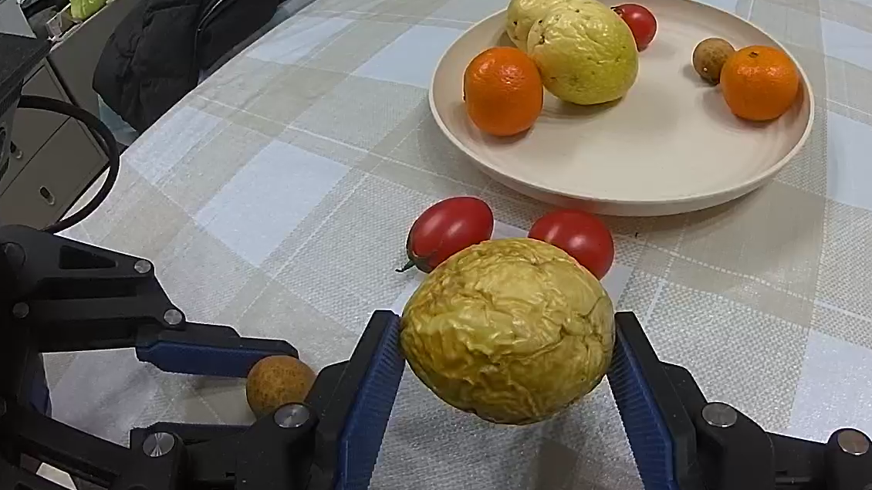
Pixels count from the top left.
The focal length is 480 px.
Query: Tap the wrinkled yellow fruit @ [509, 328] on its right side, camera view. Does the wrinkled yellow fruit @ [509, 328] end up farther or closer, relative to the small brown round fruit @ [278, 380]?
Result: closer
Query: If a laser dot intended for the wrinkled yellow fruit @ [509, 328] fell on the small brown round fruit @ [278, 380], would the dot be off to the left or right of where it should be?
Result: left
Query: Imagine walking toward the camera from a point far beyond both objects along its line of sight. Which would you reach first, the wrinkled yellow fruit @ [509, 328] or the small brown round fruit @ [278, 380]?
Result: the small brown round fruit
